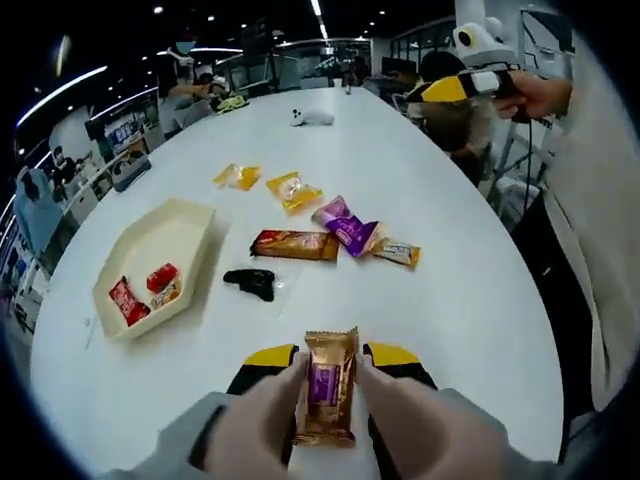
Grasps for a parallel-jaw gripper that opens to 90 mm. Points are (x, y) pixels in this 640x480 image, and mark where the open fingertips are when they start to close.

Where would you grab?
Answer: [[265, 190], [325, 197]]

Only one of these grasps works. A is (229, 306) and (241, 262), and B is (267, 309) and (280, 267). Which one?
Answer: A

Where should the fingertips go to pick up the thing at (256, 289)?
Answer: [[240, 302], [259, 263]]

